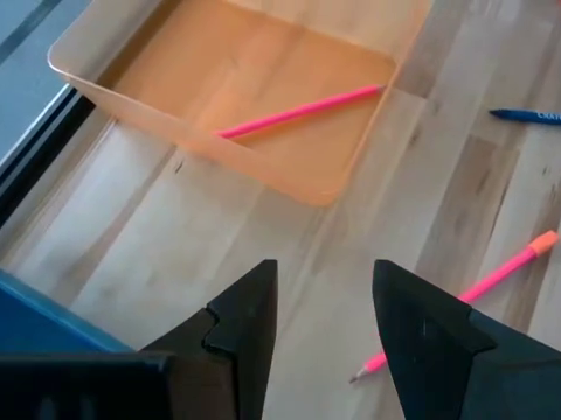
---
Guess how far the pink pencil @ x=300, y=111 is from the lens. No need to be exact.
Looks like 0.34 meters.
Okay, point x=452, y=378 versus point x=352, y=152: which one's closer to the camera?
Point x=452, y=378 is nearer.
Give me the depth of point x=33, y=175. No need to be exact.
I'd estimate 0.34 meters.
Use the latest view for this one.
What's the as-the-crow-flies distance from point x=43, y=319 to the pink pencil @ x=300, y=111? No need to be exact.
Somewhere around 0.27 meters.
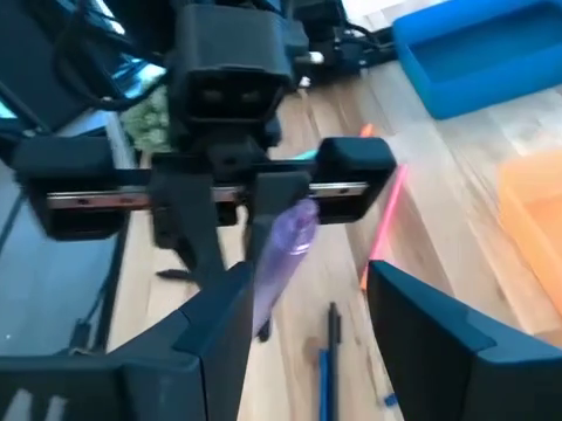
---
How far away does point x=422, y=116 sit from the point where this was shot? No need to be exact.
Roughly 0.54 meters from the viewpoint.
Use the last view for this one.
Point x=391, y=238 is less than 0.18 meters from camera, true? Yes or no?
no
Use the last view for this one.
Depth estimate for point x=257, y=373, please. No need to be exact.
It's roughly 0.39 meters from the lens.
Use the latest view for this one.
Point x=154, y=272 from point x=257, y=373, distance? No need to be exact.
It comes to 0.21 meters.
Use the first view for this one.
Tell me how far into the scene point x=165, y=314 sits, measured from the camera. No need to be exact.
Its depth is about 0.29 meters.
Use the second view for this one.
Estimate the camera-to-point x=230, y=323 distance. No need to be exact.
Point x=230, y=323 sits about 0.07 meters away.
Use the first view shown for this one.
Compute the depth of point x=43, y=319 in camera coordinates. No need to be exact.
Somewhere near 0.30 meters.
